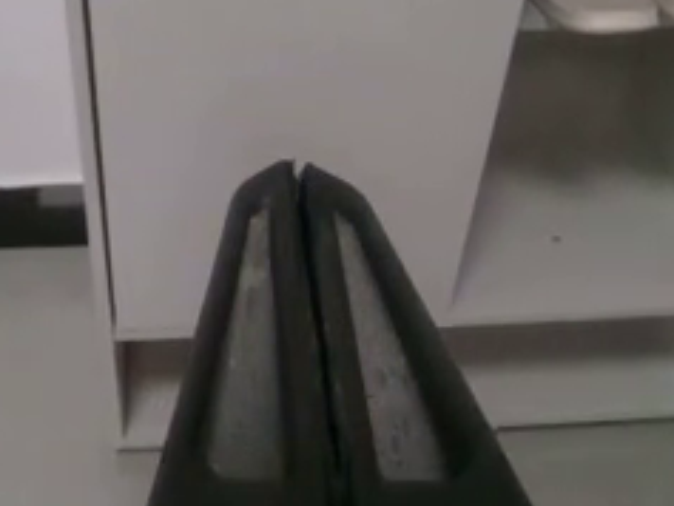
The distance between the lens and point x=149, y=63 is 48.9 cm.
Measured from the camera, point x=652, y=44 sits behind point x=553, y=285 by 13.2 cm.
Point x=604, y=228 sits 78.6 cm from the camera.
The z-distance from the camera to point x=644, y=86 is 89.0 cm.
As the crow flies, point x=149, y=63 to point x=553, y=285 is 37.8 cm.
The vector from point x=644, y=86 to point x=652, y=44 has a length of 4.2 cm.
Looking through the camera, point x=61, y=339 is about 81.1 cm away.
